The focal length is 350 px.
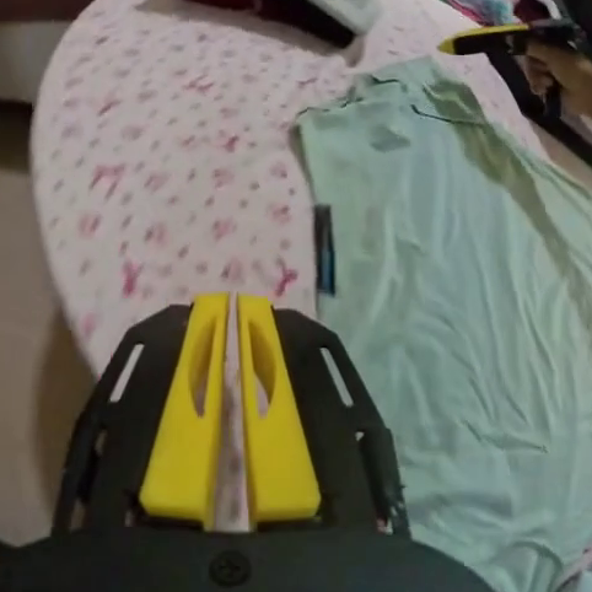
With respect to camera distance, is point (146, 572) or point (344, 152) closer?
point (146, 572)

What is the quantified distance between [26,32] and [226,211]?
45.20 inches

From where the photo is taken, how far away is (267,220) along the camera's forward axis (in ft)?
0.895

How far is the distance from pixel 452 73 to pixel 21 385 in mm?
1388

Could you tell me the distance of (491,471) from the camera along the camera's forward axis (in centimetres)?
25.7

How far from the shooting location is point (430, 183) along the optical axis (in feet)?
1.179

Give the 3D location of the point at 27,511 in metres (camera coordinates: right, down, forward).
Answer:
(-0.788, 0.673, 0.710)

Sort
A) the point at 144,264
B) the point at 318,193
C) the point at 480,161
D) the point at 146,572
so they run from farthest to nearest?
the point at 480,161 > the point at 318,193 > the point at 144,264 > the point at 146,572

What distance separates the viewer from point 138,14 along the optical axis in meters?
0.344

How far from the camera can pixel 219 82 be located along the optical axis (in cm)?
32.4

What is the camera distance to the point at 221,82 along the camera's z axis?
325 mm

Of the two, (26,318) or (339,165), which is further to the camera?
(26,318)

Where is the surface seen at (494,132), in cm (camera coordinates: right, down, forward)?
(32.9, -25.8, 48.0)

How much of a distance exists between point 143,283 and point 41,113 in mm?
216

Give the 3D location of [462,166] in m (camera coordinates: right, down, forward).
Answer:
(0.215, -0.161, 0.399)

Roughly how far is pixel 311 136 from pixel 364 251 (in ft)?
0.433

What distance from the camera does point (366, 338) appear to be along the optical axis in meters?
0.260

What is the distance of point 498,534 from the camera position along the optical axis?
23.6 cm

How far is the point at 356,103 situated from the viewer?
365 millimetres

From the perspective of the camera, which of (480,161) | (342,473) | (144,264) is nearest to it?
(342,473)

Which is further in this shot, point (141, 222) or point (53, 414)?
point (53, 414)

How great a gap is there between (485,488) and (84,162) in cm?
43.8

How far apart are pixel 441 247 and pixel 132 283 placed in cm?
28.0
